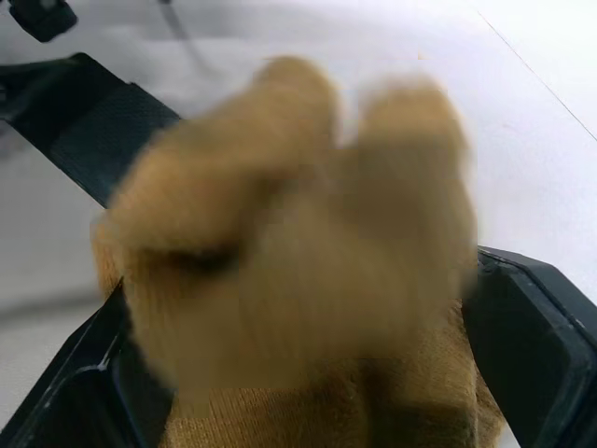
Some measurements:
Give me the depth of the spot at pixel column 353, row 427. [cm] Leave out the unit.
8.0
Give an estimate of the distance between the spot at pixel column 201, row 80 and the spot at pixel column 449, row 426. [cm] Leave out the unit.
14.4
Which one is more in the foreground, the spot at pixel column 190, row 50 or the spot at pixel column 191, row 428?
spot at pixel column 191, row 428
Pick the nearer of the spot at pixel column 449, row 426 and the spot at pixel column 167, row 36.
spot at pixel column 449, row 426
